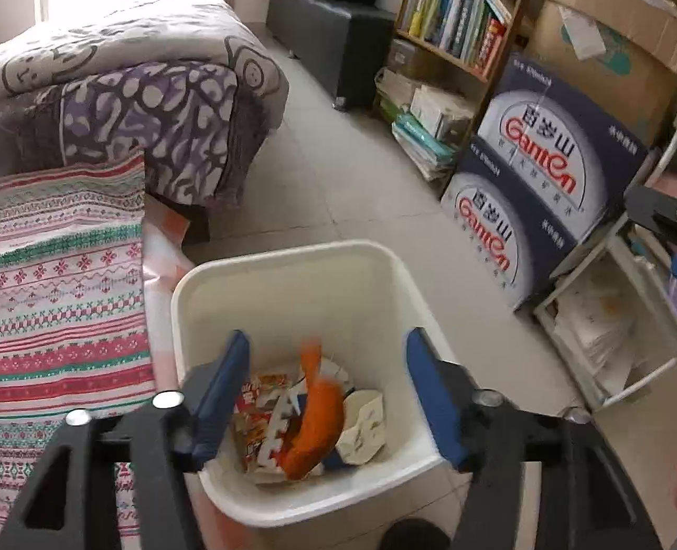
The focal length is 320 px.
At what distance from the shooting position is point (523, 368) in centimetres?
58.3

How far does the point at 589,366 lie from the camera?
1.706 feet

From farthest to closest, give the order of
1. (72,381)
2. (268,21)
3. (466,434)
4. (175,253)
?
(268,21) → (175,253) → (72,381) → (466,434)

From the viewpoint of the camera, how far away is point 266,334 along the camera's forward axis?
0.37m

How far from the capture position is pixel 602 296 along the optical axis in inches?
22.37

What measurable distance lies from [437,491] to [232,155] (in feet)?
2.03

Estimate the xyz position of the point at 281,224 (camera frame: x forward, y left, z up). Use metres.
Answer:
(0.692, 0.125, 0.109)

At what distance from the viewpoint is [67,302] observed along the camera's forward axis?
215 millimetres

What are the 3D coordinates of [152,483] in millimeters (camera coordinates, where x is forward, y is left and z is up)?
(44, 34, -40)

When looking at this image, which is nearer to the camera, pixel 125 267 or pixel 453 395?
pixel 453 395

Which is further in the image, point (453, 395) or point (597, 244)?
point (597, 244)

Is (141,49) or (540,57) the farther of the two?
(540,57)

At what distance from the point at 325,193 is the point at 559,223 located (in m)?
0.55

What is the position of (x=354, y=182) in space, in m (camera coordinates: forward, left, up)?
(0.839, -0.044, 0.247)

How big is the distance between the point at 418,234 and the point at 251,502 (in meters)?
0.68

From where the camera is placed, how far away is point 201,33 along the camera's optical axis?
37.7 cm

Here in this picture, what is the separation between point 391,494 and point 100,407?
41.8 cm

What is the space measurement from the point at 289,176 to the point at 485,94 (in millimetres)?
534

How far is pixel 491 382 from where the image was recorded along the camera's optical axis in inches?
21.82

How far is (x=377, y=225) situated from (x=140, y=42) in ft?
2.05

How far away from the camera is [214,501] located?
6.42 inches

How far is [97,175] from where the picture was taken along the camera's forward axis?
0.34 m

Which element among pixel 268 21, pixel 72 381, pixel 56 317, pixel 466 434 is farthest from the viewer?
pixel 268 21
